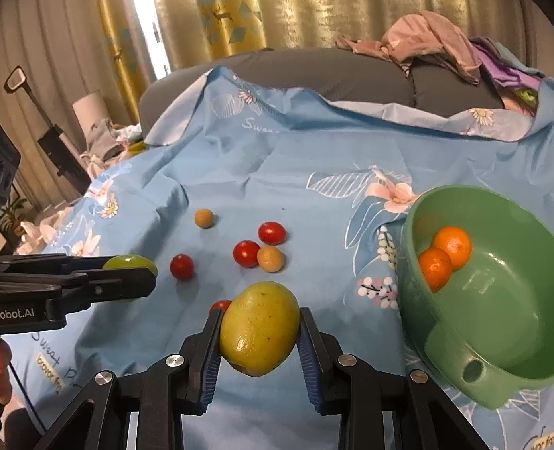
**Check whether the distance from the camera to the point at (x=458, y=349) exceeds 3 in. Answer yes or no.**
yes

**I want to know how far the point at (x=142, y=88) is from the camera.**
~0.912 m

